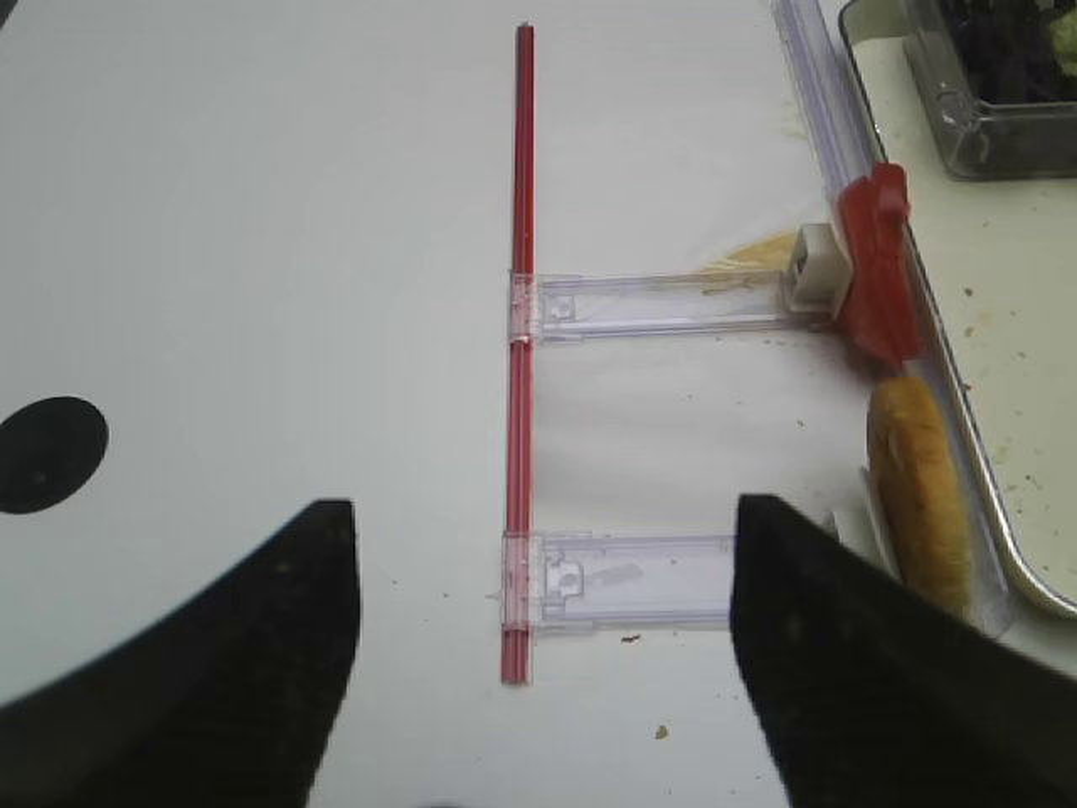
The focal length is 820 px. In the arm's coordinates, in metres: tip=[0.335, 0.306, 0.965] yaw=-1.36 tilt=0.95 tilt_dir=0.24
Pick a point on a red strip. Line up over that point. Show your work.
Red strip: pixel (519, 404)
Spot straight below the gripper: (560, 763)
Gap right in the image ≈ -0.016 m
Gap up in the image ≈ 0.149 m
Image right, in the arm's axes = (cos(yaw), sin(yaw)) = (cos(-1.36), sin(-1.36)) = (0.209, -0.978)
Image up, in the arm's axes = (-sin(yaw), cos(yaw)) = (0.978, 0.209)
Move = gap right × image right + gap up × image up = -0.016 × (0.209, -0.978) + 0.149 × (0.978, 0.209) = (0.142, 0.047) m
Goal = tip + move = (0.335, 0.306) + (0.142, 0.047) = (0.477, 0.353) m
Length of the move = √(0.142² + 0.047²) = 0.150 m
Lined up before the move (within 0.02 m)? 0.150 ≥ 0.02, so no
